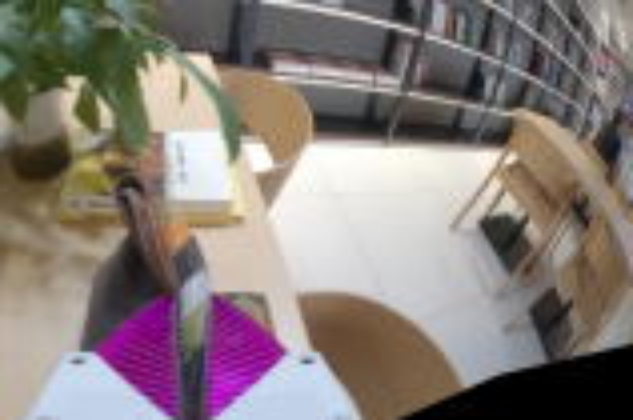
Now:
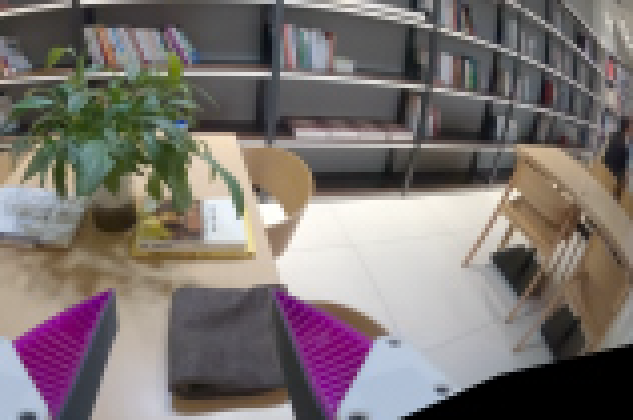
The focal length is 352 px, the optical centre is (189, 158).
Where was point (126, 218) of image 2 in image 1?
[53, 159]
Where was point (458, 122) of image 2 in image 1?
[446, 74]
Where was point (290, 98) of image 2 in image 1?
[269, 26]
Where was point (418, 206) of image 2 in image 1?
[401, 157]
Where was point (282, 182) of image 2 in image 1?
[268, 116]
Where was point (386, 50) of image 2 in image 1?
out of view
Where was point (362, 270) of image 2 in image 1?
[344, 223]
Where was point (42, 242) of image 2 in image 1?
out of view
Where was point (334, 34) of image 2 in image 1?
out of view
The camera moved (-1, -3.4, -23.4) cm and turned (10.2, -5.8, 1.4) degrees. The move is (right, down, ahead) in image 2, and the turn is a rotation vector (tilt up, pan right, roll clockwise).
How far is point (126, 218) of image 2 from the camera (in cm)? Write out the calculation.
In image 1: (53, 159)
Lens distortion: too large to triangulate
Depth by eye ≈ 70.7 cm
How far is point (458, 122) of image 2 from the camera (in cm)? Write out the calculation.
In image 1: (446, 74)
Lens distortion: too large to triangulate
Depth by eye ≈ 223.6 cm
